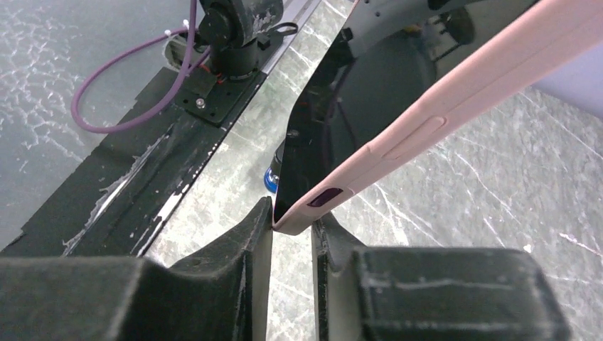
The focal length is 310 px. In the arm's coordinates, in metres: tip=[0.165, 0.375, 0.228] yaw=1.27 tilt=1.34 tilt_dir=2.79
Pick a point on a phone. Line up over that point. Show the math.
Phone: pixel (428, 60)
Spot straight below the gripper: (264, 272)
Gap right in the image ≈ 0.010 m
Gap up in the image ≈ -0.005 m (measured parallel to the ground, though from here the point appears above the landing spot)
Image right, in the arm's axes = (cos(yaw), sin(yaw)) = (cos(1.27), sin(1.27)) = (0.296, 0.955)
Image up, in the arm's axes = (-sin(yaw), cos(yaw)) = (-0.955, 0.296)
Move = gap right × image right + gap up × image up = 0.010 × (0.296, 0.955) + (-0.005) × (-0.955, 0.296) = (0.008, 0.008) m
New position = tip + move = (0.165, 0.375) + (0.008, 0.008) = (0.173, 0.383) m
Distance to move = √(0.008² + 0.008²) = 0.011 m
Lined up already (within 0.02 m)? 0.011 < 0.02, so yes
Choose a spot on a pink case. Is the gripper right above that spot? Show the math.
Pink case: pixel (526, 51)
Spot straight below the gripper: (264, 272)
Gap right in the image ≈ 0.015 m
Gap up in the image ≈ -0.015 m (measured parallel to the ground, though from here the point appears above the landing spot)
Image right, in the arm's axes = (cos(yaw), sin(yaw)) = (cos(1.27), sin(1.27)) = (0.296, 0.955)
Image up, in the arm's axes = (-sin(yaw), cos(yaw)) = (-0.955, 0.296)
Move = gap right × image right + gap up × image up = 0.015 × (0.296, 0.955) + (-0.015) × (-0.955, 0.296) = (0.019, 0.010) m
New position = tip + move = (0.165, 0.375) + (0.019, 0.010) = (0.184, 0.385) m
Distance to move = √(0.019² + 0.010²) = 0.021 m
Lined up (within 0.02 m)? 0.021 ≥ 0.02, so no
